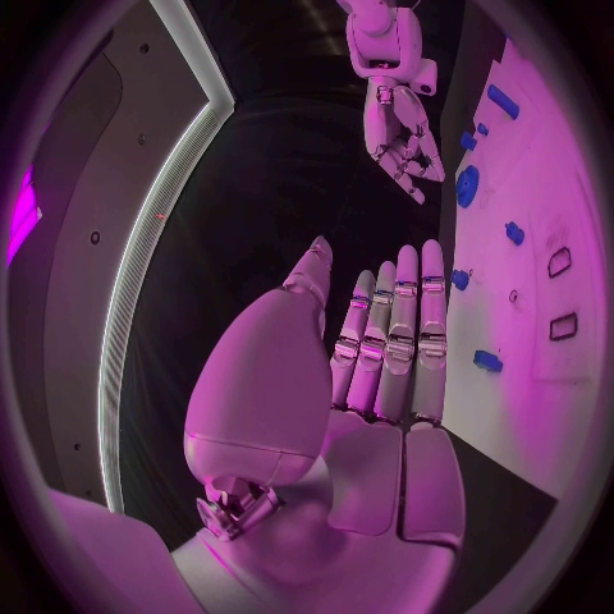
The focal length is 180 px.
depth of the spot at column 205, row 347
[millimeters]
=> 648 mm.
Along the viewing direction, how far away is the spot at column 160, row 407 in millimeters?
=> 645 mm.
For this image, determine the depth of the spot at column 344, row 255. [millimeters]
=> 586 mm.
How much distance separates the camera from the spot at column 347, row 216 in millimeters?
=> 607 mm.
How far does the camera sit from the spot at column 283, row 215 in millimeters?
=> 667 mm.
does the camera sit more than 400 mm from the spot at column 302, row 227
Answer yes or no.
=> Yes.
From the camera, how far is the spot at column 296, row 138 in millimeters?
=> 735 mm.
The spot at column 160, row 407 and the spot at column 296, row 138: distance in millimeters?
=> 1300 mm.
